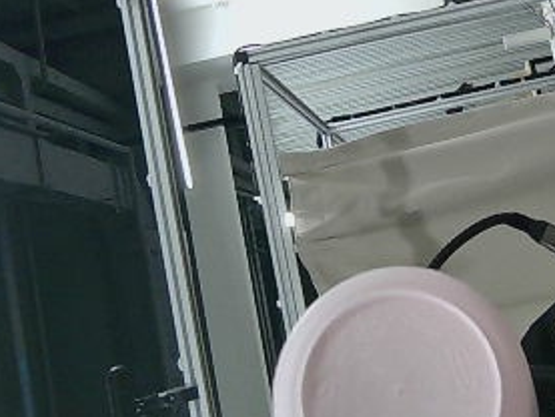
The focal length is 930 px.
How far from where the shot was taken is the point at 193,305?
57.08 inches

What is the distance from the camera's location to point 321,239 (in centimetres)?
202.6

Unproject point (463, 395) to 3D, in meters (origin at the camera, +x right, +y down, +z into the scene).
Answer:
(0.078, 0.079, 0.391)

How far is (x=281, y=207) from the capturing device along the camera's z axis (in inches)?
80.87

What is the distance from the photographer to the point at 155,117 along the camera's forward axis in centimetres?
148.1

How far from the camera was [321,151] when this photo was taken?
6.682 feet

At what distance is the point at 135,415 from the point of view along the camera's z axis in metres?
1.44

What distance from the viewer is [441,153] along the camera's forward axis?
1.98 meters

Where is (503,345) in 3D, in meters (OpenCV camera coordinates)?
(0.098, 0.060, 0.398)

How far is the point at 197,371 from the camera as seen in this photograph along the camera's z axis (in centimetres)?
143.9

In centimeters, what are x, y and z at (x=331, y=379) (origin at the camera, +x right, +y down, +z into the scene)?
(2.3, 7.1, 39.3)

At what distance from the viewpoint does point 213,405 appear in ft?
4.77
